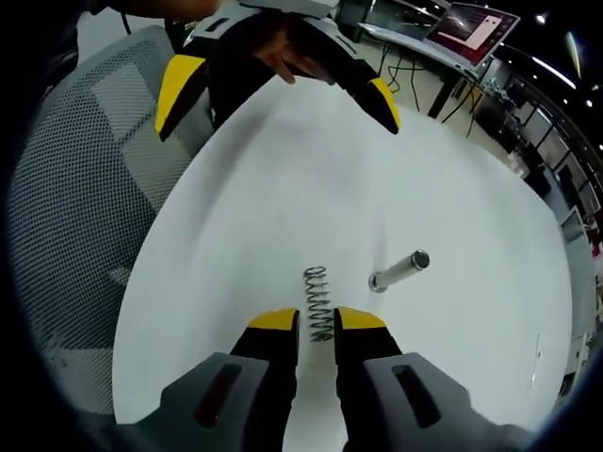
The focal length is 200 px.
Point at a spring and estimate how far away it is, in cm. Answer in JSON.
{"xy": [316, 288], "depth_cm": 13.5}
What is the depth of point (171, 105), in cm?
6.3
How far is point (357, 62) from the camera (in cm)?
11.8
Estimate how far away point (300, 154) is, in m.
0.20
